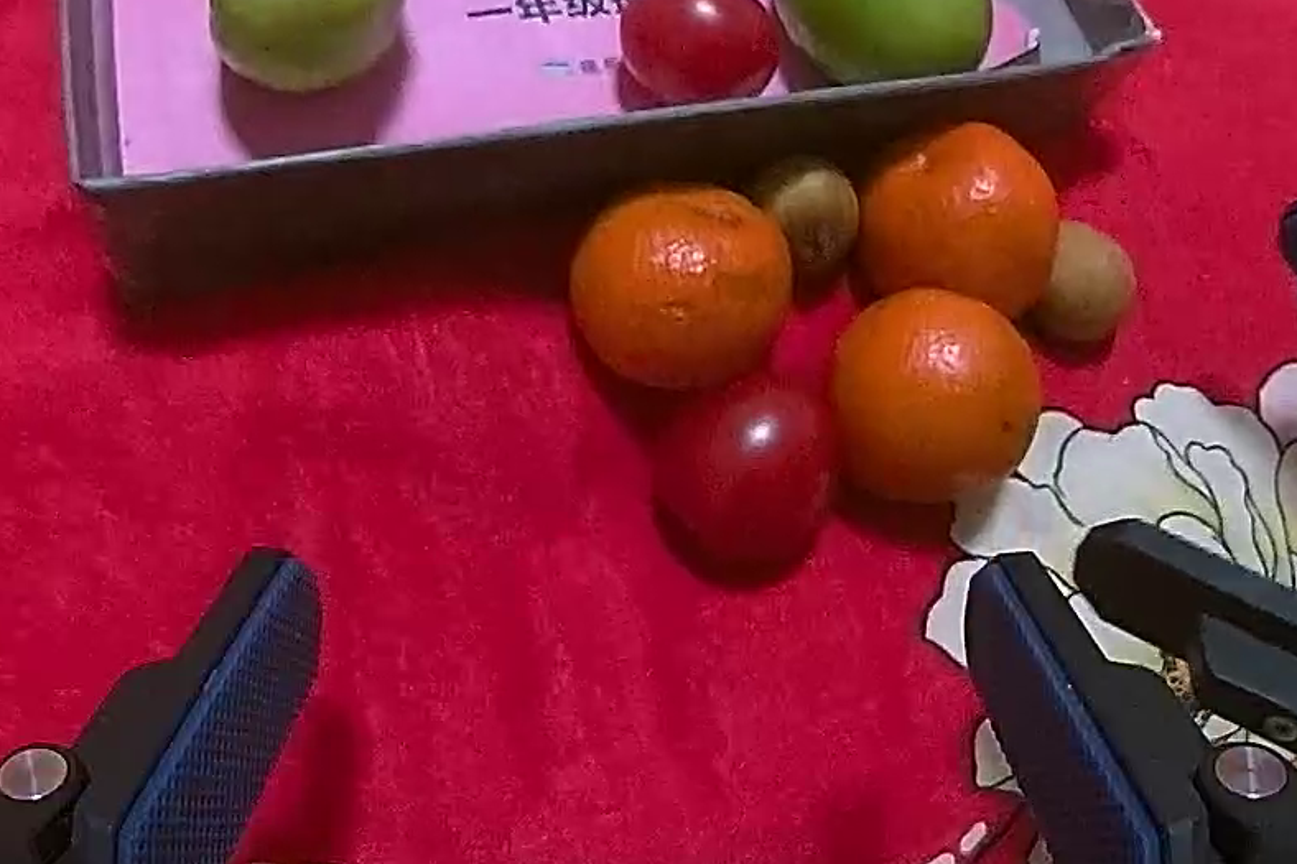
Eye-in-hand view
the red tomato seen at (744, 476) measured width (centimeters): 3.1
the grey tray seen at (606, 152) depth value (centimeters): 17.1
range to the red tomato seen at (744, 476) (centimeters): 16.6
